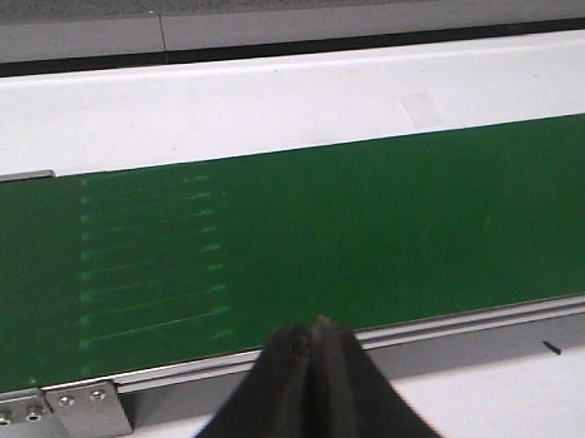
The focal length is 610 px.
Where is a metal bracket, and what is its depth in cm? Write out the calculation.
Pixel: (89, 409)
Edge pixels: (58, 417), (120, 405)
Apparent size = √((120 - 58)² + (417 - 405)²) = 63 px
Physical size ≈ 3.3 cm
Depth = focal length · physical size / apparent size = 610 · 3.3 / 63 = 32.0 cm
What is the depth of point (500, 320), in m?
0.362
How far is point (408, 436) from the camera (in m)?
0.079
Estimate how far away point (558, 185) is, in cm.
41.7
